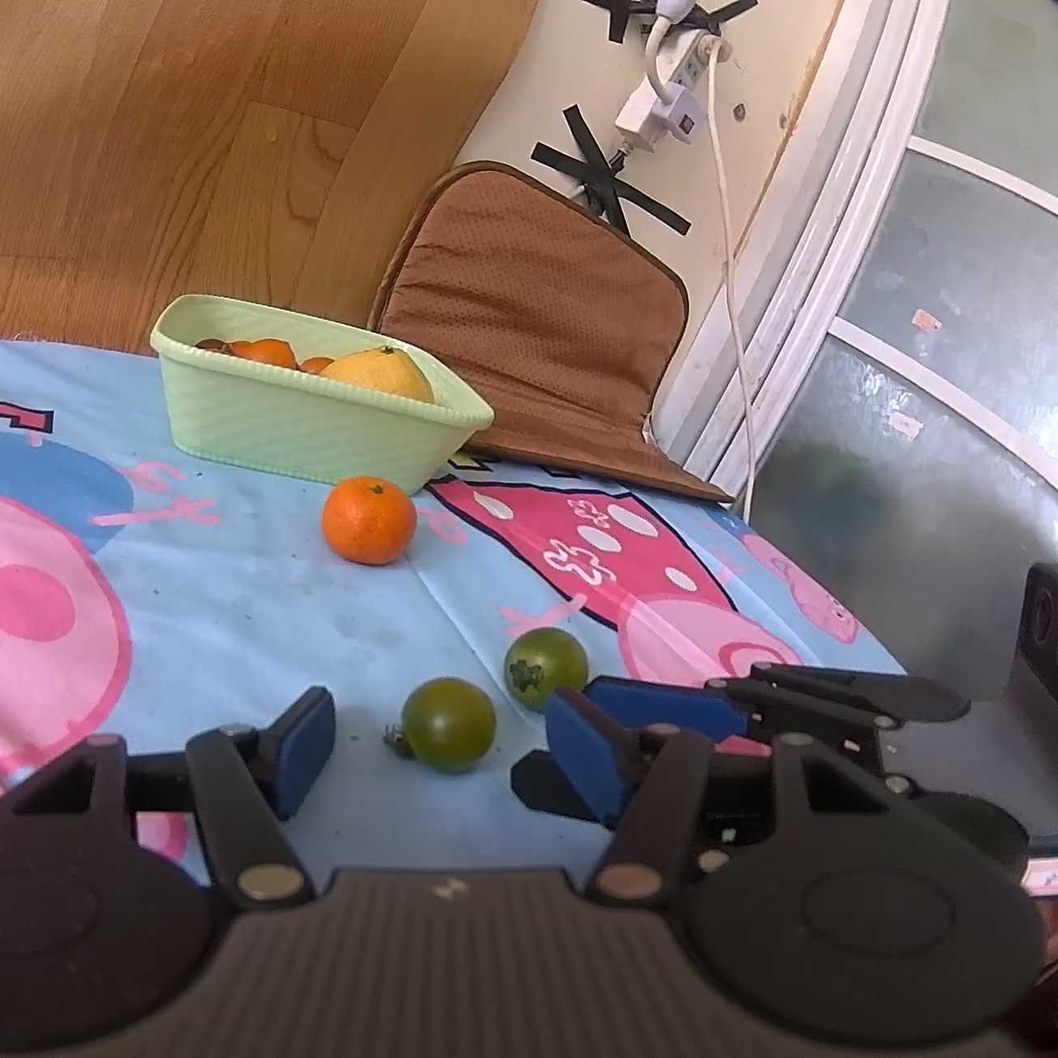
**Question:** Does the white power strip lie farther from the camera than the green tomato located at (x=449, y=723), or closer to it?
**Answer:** farther

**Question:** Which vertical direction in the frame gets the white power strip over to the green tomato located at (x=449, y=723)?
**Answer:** down

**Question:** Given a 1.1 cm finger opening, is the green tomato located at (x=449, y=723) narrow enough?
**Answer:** No.

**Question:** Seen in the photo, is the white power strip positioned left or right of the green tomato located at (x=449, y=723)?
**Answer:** right

